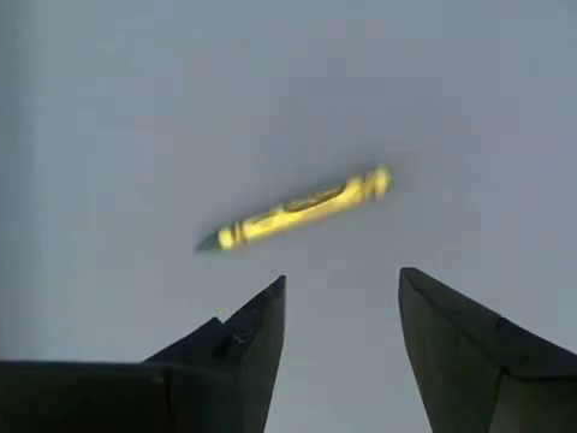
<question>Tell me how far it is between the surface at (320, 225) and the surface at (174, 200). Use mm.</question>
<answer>68</answer>
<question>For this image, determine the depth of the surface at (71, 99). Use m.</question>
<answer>0.175</answer>
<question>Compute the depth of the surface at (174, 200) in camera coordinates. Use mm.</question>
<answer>182</answer>
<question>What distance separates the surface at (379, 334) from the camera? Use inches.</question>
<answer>7.4</answer>
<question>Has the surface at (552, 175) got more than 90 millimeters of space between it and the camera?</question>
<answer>Yes</answer>
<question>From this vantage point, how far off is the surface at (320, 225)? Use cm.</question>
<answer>17.6</answer>
